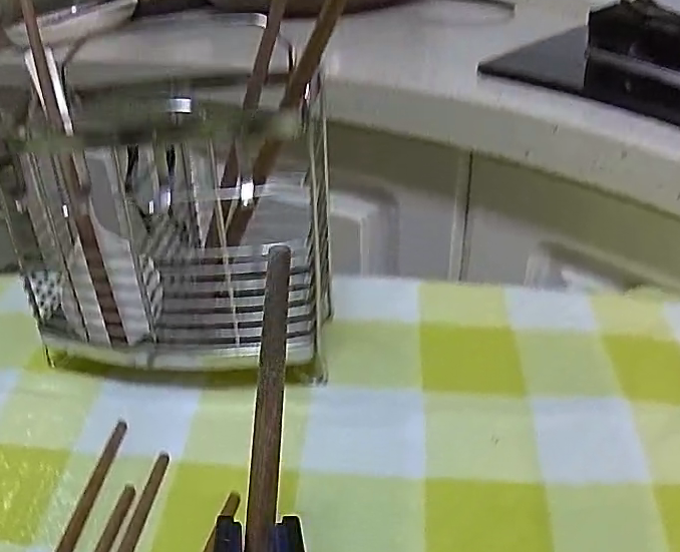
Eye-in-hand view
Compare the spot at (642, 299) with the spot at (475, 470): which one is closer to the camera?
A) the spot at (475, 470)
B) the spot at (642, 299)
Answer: A) the spot at (475, 470)
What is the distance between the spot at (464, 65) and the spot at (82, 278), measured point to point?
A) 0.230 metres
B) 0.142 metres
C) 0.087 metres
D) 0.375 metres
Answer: D) 0.375 metres
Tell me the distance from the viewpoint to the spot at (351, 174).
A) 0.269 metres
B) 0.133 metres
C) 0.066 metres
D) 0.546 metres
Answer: D) 0.546 metres
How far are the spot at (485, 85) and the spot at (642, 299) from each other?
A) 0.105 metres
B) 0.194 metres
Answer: B) 0.194 metres
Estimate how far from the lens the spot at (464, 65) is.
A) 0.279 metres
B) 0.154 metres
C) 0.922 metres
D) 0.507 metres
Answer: D) 0.507 metres
